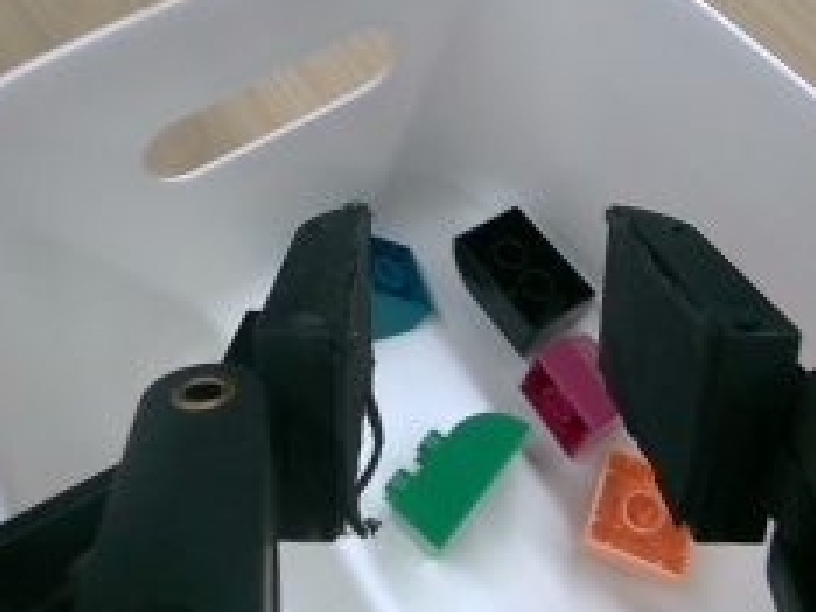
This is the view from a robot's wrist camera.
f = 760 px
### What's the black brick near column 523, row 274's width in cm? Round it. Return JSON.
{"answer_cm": 5}

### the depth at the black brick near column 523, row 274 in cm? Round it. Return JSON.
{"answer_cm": 28}

